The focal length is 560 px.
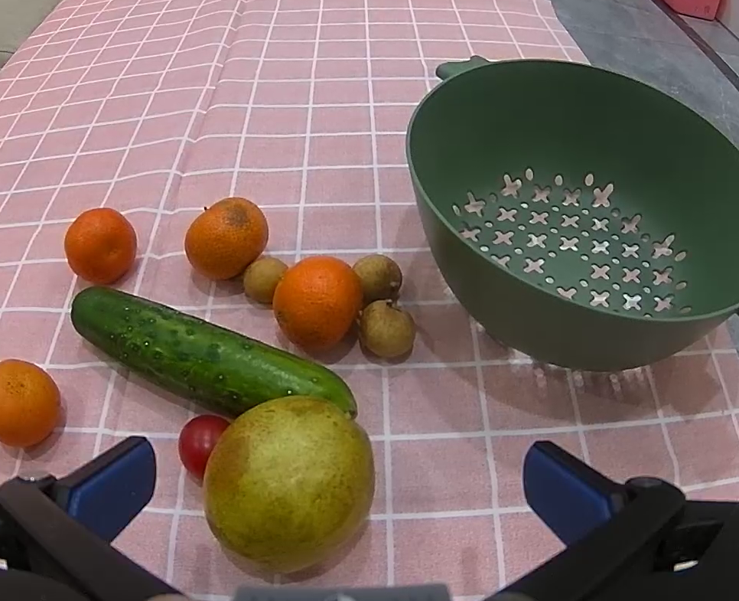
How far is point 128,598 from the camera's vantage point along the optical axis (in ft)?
0.186

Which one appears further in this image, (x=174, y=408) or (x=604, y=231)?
(x=604, y=231)

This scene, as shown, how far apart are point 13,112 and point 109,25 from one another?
0.577ft

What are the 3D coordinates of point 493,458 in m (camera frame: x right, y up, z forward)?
(0.057, -0.072, 0.254)

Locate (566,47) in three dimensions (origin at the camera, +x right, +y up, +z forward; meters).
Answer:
(0.194, 0.247, 0.501)

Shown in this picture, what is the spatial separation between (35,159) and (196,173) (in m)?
0.159

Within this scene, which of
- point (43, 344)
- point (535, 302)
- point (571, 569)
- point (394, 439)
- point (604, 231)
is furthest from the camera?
point (604, 231)

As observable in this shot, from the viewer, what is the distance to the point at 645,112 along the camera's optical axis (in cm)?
31.3

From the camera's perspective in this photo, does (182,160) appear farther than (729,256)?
Yes

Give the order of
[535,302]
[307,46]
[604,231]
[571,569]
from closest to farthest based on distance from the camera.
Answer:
1. [571,569]
2. [535,302]
3. [604,231]
4. [307,46]

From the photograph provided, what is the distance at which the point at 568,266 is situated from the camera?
323 mm

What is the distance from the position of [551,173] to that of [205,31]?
0.379 m

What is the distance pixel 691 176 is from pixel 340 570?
0.290 meters

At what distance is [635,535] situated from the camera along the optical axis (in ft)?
0.235

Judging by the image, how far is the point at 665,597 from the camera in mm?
55

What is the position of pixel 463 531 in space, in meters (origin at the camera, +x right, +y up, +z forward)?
(0.041, -0.099, 0.233)

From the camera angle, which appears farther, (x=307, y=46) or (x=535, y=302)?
(x=307, y=46)

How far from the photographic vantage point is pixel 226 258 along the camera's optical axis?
28.9cm

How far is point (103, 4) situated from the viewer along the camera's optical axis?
61.0cm

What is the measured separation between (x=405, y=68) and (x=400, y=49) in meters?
0.036

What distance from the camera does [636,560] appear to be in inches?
2.72

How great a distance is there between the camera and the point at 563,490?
11.0 centimetres

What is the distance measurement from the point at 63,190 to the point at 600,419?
38.3cm
